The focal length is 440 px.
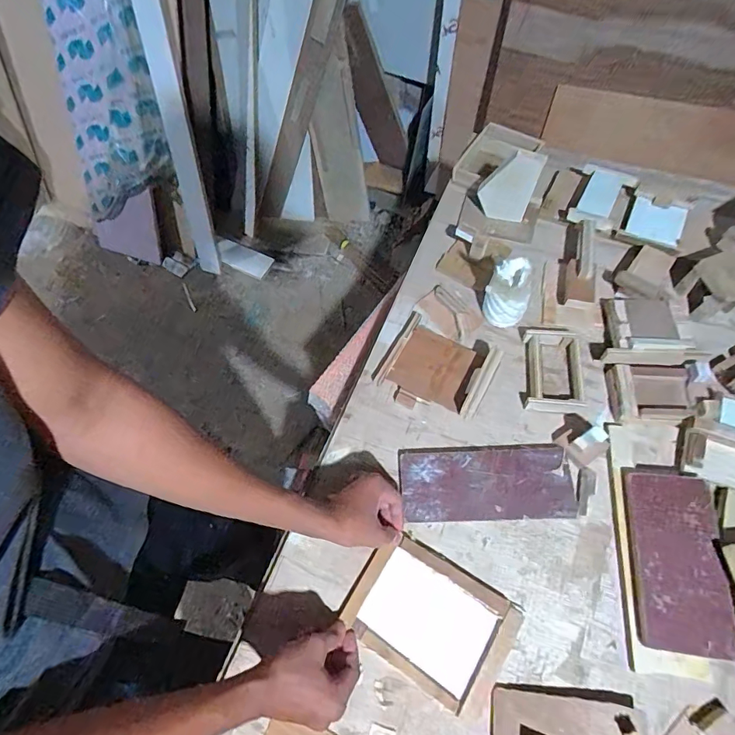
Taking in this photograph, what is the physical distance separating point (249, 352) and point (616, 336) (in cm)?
129.3

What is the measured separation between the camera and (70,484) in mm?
369

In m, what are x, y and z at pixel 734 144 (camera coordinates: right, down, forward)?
(0.893, -0.543, 1.081)

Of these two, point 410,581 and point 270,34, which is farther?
point 270,34

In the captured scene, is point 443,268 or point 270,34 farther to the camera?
point 270,34

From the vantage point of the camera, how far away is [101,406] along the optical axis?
336 mm

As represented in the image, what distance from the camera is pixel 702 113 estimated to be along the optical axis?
104.3 centimetres

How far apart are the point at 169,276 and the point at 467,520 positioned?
1.620m

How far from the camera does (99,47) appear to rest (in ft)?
4.721

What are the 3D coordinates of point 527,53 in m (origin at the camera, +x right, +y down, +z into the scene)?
(0.418, -0.824, 1.164)

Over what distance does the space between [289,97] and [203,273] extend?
0.738 m

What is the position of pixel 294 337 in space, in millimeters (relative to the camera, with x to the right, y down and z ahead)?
(-266, -110, 1628)

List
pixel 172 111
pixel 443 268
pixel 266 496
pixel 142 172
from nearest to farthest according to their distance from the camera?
pixel 266 496
pixel 443 268
pixel 172 111
pixel 142 172

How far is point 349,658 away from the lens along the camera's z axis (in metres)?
0.508

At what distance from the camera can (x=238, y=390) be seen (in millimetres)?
1525

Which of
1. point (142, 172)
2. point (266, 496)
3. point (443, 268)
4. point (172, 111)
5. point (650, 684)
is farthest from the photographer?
point (142, 172)

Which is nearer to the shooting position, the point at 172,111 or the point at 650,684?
the point at 650,684

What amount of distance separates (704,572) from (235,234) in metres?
1.852

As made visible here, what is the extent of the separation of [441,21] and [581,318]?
1202 millimetres

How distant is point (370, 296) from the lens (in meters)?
1.649

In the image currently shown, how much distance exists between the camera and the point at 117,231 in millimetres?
1777

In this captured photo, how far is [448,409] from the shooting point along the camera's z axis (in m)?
0.641

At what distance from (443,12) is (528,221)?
0.946m
